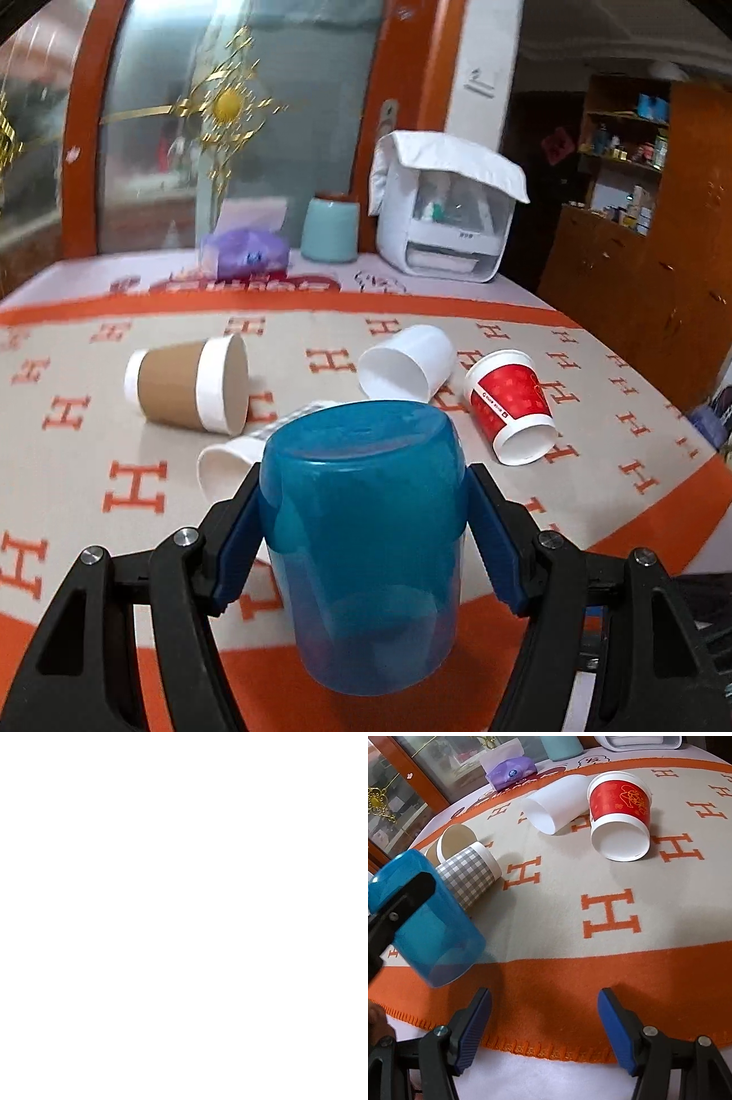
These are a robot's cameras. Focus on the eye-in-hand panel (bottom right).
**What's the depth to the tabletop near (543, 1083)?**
around 10.7 centimeters

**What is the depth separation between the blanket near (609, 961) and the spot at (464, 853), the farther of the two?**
around 5.9 centimeters

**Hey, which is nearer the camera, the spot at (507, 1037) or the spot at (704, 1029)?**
the spot at (704, 1029)

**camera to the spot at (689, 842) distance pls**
around 16.6 centimeters

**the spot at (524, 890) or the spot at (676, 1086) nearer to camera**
the spot at (676, 1086)

